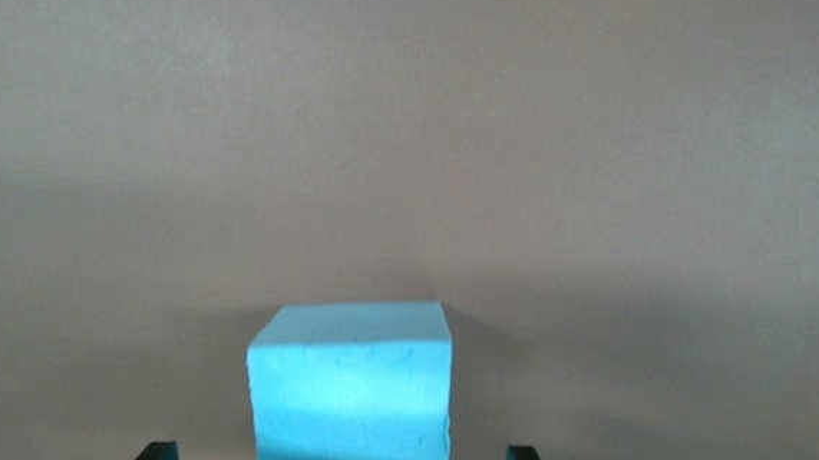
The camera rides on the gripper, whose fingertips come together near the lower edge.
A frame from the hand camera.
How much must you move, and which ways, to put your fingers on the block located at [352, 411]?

0.1 cm to the right, 1.3 cm up, 0.3 cm forward

